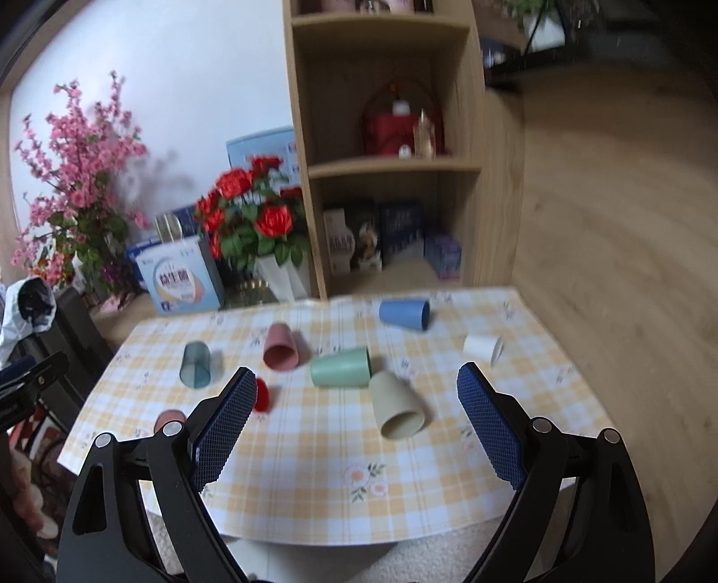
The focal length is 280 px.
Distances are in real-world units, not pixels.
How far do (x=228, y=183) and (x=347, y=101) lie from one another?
0.514 m

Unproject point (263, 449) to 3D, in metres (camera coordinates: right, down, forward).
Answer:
(-0.150, 0.249, 0.393)

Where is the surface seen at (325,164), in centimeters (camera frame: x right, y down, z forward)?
(-6.6, -30.8, 58.9)

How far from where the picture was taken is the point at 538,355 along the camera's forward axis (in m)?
0.501

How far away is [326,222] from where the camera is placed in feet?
2.735

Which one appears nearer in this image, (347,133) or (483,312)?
(483,312)

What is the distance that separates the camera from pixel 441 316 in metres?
0.656

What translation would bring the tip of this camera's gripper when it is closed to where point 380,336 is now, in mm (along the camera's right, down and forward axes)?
(57, 50, 490)

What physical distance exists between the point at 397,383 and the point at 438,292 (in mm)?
389

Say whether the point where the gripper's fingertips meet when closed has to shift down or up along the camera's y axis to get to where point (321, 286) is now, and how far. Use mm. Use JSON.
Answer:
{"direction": "up", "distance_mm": 66}

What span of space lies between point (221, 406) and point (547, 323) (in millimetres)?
708

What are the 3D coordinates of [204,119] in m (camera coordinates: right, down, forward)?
(-0.545, -0.650, 0.746)

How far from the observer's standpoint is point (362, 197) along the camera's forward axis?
0.938m

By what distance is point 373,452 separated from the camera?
0.380 metres

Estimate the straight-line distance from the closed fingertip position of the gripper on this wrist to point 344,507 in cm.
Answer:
31.0

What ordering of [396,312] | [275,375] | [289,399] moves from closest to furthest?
1. [289,399]
2. [275,375]
3. [396,312]

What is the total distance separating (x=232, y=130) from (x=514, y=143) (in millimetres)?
892

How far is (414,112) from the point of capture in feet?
2.387

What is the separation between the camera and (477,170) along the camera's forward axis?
59.2 centimetres

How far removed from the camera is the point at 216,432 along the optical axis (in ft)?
0.246

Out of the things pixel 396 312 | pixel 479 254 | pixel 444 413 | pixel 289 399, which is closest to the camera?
pixel 444 413

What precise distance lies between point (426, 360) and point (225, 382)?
0.424m

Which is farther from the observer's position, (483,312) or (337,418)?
(483,312)

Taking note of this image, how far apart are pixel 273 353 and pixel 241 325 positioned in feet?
0.639

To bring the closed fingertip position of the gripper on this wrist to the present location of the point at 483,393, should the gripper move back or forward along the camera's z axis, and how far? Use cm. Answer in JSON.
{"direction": "back", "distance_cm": 4.2}

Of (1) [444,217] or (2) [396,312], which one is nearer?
(2) [396,312]

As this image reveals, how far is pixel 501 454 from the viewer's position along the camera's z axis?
68 mm
